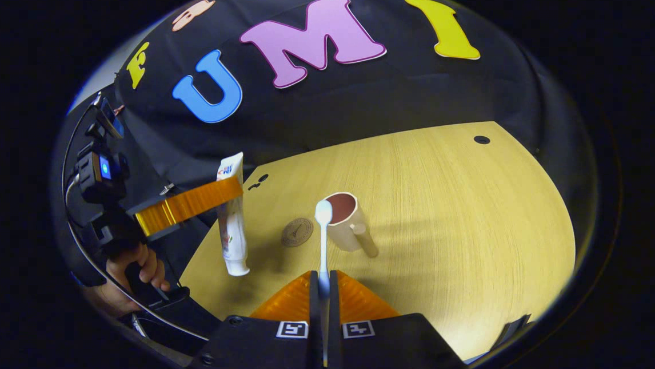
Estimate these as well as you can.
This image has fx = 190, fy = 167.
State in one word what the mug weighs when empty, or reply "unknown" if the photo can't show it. Unknown
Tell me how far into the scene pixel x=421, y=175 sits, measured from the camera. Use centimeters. About 40.5 centimeters.
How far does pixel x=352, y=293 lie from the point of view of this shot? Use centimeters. 9.8 centimeters from the camera.
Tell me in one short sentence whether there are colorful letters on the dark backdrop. Yes, there are colorful letters on the dark backdrop.
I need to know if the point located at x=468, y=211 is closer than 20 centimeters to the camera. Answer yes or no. No
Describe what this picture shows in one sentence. A gripper holds a toothbrush near a mug on a wooden table, while a second gripper operated by a hand holds a white tube on the left, with colorful letters on a black backdrop behind.
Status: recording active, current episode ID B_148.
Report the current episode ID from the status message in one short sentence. The current episode ID is B_148.
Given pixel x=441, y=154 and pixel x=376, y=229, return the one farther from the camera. Pixel x=441, y=154, by depth.
